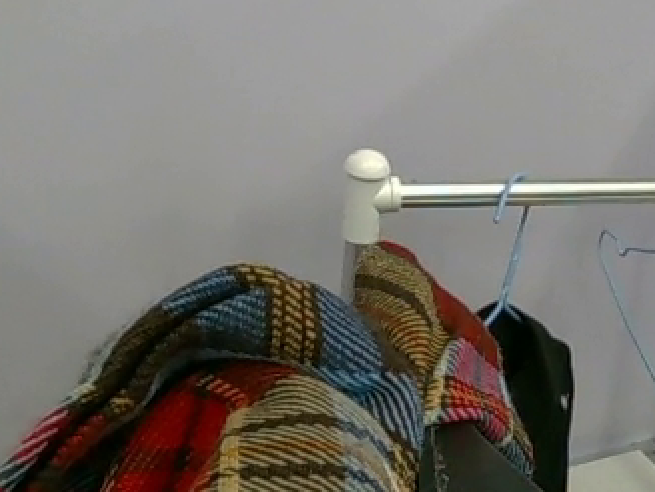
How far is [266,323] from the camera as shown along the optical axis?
3.77 inches

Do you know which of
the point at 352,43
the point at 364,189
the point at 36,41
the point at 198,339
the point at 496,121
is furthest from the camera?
the point at 496,121

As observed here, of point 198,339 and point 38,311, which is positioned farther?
point 38,311

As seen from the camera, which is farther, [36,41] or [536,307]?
[536,307]

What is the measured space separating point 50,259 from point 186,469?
26.63 inches

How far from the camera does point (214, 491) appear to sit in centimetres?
8.0

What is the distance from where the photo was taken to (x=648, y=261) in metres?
0.980

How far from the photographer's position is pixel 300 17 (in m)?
0.697

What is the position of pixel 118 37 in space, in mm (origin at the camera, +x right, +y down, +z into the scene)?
(-166, -167, 659)

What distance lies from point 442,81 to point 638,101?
255mm

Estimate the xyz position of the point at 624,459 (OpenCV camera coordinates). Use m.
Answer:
(0.440, 0.316, 1.099)

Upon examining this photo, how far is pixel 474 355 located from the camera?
120 millimetres

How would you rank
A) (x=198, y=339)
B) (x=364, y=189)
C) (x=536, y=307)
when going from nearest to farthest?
(x=198, y=339), (x=364, y=189), (x=536, y=307)

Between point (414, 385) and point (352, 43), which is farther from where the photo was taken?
point (352, 43)

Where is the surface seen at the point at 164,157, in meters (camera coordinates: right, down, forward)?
(-0.142, -0.078, 0.715)

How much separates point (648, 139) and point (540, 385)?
42.7 centimetres

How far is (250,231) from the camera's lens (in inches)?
30.47

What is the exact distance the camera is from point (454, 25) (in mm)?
745

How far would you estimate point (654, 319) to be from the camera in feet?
3.393

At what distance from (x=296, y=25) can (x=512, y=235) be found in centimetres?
35.2

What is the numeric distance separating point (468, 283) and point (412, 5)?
0.327 metres

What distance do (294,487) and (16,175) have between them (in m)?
0.659

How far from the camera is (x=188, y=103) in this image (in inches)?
27.56
